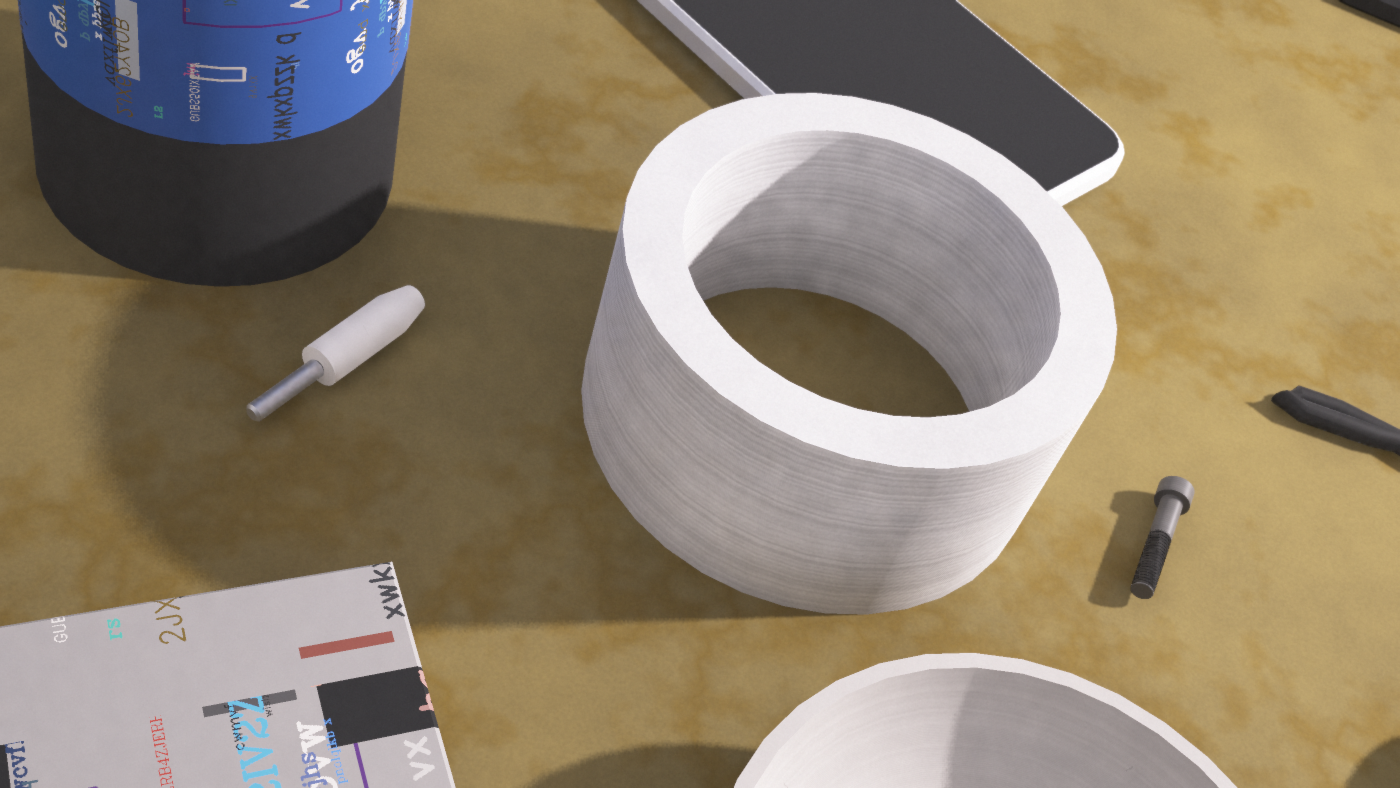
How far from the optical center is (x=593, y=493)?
1.121 ft

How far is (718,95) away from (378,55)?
0.387ft

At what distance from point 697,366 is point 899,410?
8.3 centimetres

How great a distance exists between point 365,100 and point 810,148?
0.300ft

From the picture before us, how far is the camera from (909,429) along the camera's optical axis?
0.306 m

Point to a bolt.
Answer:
[1161, 533]

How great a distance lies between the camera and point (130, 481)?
320mm

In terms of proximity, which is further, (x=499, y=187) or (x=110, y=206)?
(x=499, y=187)

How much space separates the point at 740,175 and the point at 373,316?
80 mm

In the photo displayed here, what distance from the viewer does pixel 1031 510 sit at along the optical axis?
0.364 m

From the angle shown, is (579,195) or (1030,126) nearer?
(579,195)

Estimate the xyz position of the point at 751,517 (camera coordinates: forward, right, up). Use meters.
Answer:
(0.318, 0.010, -0.023)

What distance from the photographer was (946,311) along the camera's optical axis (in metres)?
0.378

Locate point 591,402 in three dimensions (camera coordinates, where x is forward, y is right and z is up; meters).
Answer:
(0.347, -0.022, -0.002)

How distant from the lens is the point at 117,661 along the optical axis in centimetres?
26.7

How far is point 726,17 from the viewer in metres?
0.437

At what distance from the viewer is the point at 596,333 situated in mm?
344
